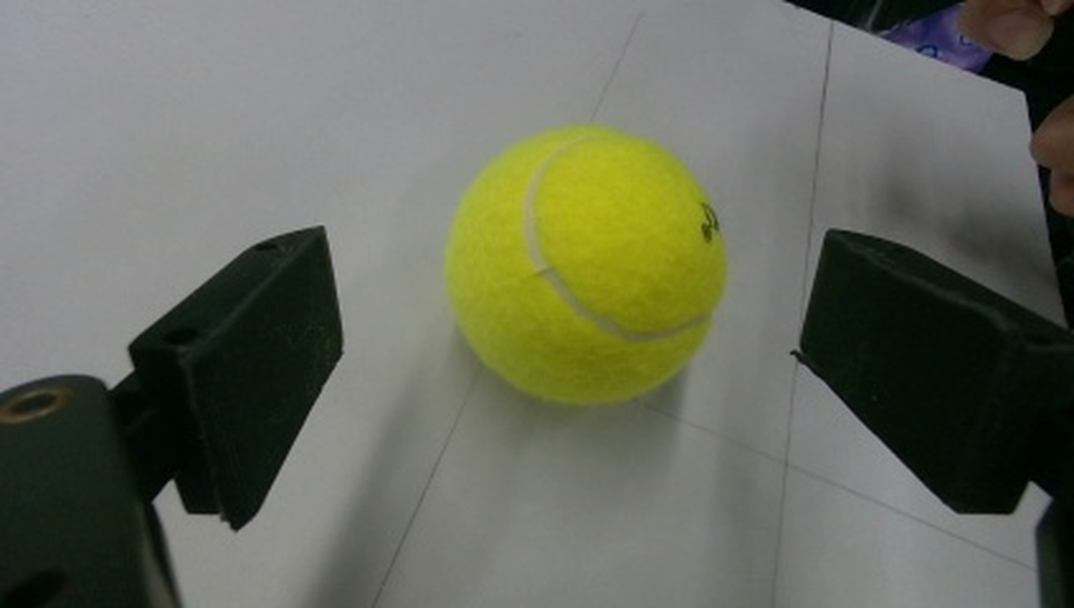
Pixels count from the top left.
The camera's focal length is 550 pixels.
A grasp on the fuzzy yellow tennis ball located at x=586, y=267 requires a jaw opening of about six centimetres.
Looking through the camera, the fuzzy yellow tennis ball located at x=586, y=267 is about eleven centimetres away.
